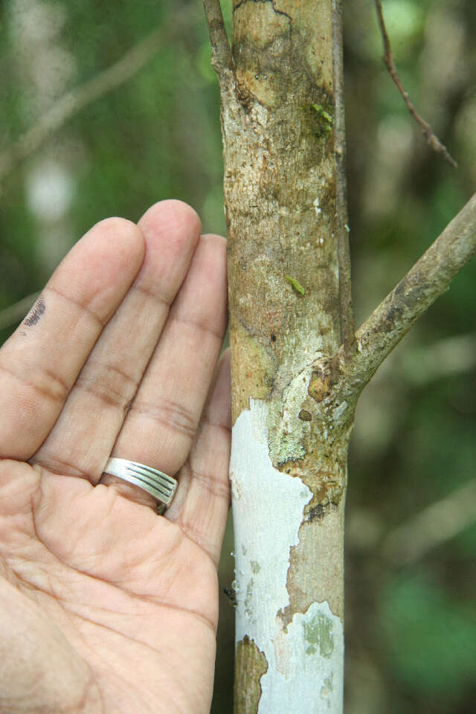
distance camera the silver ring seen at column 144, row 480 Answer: 22.4 cm
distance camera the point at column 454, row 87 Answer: 28.6 cm
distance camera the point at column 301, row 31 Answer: 20.2 cm
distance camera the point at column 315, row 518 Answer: 20.2 cm
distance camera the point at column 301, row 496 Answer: 20.2 cm
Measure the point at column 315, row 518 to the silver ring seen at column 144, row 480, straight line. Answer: 5.0 cm
